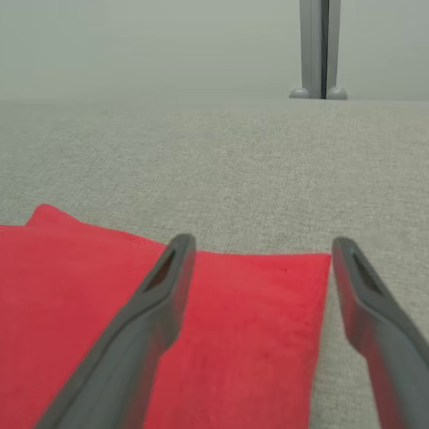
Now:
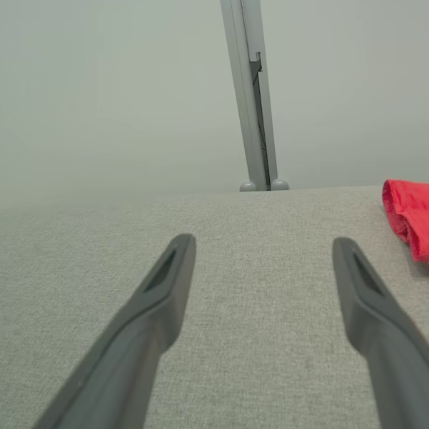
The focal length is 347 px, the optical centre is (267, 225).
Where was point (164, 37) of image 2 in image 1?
out of view
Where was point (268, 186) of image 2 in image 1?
[323, 94]
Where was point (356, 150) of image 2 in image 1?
out of view
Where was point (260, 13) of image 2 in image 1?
out of view
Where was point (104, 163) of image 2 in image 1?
[136, 55]
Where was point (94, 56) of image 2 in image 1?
out of view
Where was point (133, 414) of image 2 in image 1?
on the gripper
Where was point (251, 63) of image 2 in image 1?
out of view
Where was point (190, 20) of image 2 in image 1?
out of view
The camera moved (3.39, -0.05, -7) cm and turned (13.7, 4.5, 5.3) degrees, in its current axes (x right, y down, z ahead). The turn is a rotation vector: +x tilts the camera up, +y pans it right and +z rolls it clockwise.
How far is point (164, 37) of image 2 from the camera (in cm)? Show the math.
Match in image 1: out of view, so can't triangulate
Estimated depth ≈ 62.4 cm
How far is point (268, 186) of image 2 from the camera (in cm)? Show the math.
Match in image 1: (323, 94)
Lens distortion: small
Without the rotation = (323, 94) rotated by (-13.7, -4.5, -5.3) degrees = (285, 180)
Disparity in x = 285 - 268 = 17 px
Pixels from centre = 285 - 267 = 18 px
Depth = (focal length · move right - pixels from centre · move ahead) / disparity = (347 · 3.39 - 18 · (-7)) / 17 = (1176.33 - (-126)) / 17 = 1302.33 / 17 = 76.6 cm
